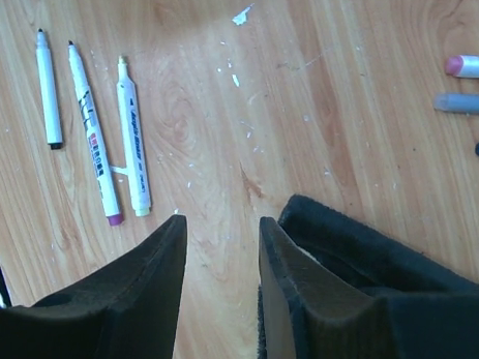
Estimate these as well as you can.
In this image, the depth of the grey pen at [450, 101] is roughly 25 centimeters.
Laterally, the grey pen at [450, 101] lies away from the gripper tips by 14 centimeters to the right.
To be in line with the pink-purple cap at [116, 218], the fingertips should slide 8 centimeters to the left.
Measured along the approach axis, the fingertips are short of the pink-purple cap at [116, 218] by 8 centimeters.
